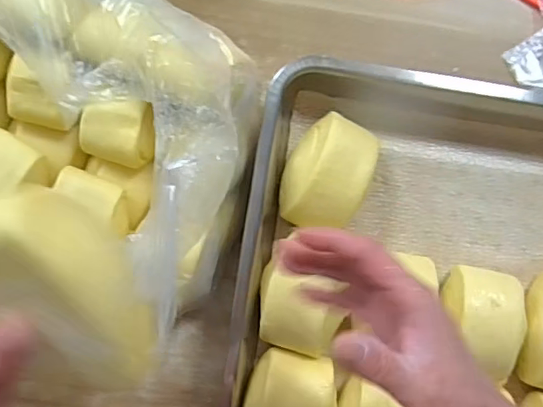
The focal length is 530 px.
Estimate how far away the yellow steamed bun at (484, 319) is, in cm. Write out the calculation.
Edges: (451, 268), (512, 371)
Physical span ≈ 10.9 cm
Span in the image = sqrt((512 - 451)^2 + (371 - 268)^2) = 120 px
Depth = focal length * physical span / span in the image = 530 * 10.9 / 120 = 48.1 cm
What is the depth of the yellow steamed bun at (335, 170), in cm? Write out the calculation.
Edges: (344, 117), (295, 227)
Physical span ≈ 10.7 cm
Span in the image = sqrt((344 - 295)^2 + (227 - 117)^2) = 120 px
Depth = focal length * physical span / span in the image = 530 * 10.7 / 120 = 47.3 cm
